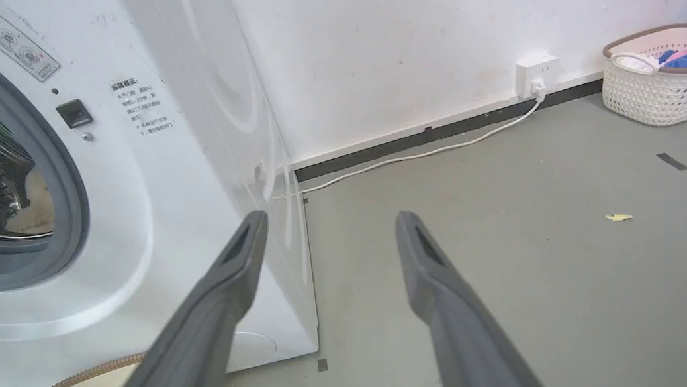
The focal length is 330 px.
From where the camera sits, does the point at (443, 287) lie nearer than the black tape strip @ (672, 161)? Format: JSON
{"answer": true}
